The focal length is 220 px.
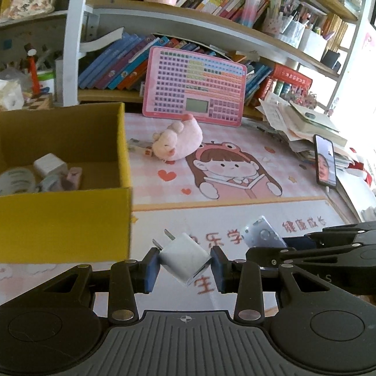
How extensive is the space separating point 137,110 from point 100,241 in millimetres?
507

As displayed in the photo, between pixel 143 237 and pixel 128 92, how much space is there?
51.3cm

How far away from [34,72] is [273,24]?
740 millimetres

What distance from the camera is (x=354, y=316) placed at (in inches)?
1.75

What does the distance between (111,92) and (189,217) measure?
19.55 inches

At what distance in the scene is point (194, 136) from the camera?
1.380 feet

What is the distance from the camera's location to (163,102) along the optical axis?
0.584 meters

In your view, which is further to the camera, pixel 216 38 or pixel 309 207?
pixel 216 38

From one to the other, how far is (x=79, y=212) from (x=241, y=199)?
296mm

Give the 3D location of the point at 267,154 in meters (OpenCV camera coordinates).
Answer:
(0.227, -0.098, 0.583)

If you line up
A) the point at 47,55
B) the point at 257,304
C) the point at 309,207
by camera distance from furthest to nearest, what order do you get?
the point at 47,55 > the point at 309,207 > the point at 257,304

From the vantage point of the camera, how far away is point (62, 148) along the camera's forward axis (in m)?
0.337

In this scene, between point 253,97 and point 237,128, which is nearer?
point 237,128

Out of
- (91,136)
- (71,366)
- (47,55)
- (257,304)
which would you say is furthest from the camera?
(47,55)

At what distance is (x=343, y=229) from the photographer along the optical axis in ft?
0.593

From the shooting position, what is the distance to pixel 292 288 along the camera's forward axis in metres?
0.069

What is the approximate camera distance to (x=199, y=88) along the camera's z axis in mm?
602

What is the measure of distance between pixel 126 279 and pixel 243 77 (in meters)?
0.715

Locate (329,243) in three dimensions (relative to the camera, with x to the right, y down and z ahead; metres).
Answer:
(0.147, 0.056, 0.183)

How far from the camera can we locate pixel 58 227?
0.179 metres

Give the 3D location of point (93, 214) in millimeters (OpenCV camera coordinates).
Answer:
(-87, 24, 183)

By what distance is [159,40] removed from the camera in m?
0.540

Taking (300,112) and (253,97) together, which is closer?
(300,112)
